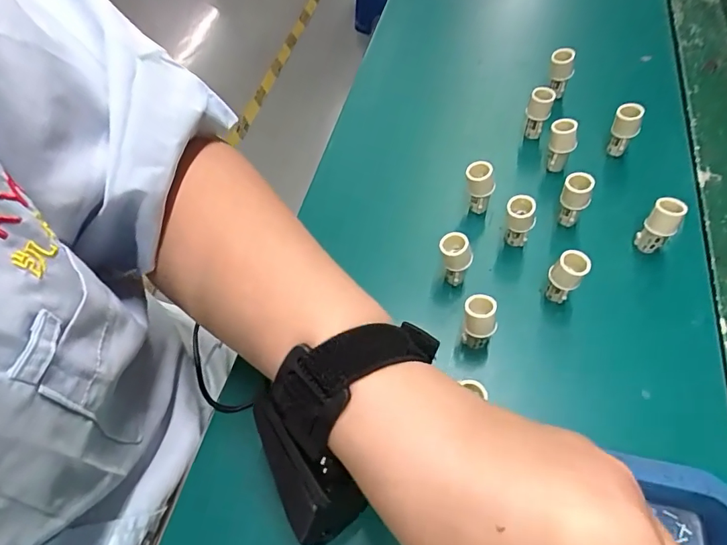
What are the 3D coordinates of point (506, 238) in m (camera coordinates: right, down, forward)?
(0.108, -0.026, 0.348)

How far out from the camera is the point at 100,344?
0.20 metres

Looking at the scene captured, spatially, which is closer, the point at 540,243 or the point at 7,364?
the point at 7,364

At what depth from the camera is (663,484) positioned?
236 millimetres

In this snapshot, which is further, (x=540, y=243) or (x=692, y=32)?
(x=692, y=32)

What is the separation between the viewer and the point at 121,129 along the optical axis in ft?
0.71

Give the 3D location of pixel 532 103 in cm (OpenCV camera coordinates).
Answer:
(13.8, -13.8, 37.6)

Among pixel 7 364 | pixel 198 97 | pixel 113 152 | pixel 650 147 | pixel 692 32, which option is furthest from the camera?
pixel 692 32

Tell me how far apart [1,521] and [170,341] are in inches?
7.43

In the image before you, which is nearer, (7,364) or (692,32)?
(7,364)

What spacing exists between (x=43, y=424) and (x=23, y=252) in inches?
2.47

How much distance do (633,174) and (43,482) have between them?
0.42 m

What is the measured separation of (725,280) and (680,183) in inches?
3.29

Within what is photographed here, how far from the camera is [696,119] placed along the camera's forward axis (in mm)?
395

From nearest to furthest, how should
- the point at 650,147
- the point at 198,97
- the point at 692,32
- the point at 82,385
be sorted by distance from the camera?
1. the point at 82,385
2. the point at 198,97
3. the point at 650,147
4. the point at 692,32

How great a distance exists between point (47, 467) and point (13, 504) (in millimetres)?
14

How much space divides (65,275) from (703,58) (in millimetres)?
546

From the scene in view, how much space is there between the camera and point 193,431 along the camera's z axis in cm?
30.1

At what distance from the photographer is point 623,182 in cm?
36.7

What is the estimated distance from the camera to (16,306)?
16.0cm

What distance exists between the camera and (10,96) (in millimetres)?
176

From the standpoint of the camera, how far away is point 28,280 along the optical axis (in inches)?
6.57

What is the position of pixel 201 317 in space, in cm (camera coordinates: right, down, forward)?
(-8.7, 2.4, 24.6)
